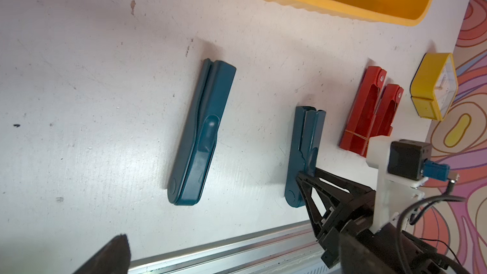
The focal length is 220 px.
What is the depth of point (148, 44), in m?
0.193
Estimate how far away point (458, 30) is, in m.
0.551
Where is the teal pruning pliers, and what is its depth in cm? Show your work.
Location: (306, 140)
Opposite edges: (293, 207), (311, 106)
Apparent size = √((311 - 293)² + (207 - 106)²) = 103 px
Physical size ≈ 14.3 cm
Distance = focal length · physical size / apparent size = 220 · 14.3 / 103 = 30.5 cm
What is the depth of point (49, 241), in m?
0.187
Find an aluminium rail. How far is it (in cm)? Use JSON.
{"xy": [222, 254], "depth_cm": 29.8}
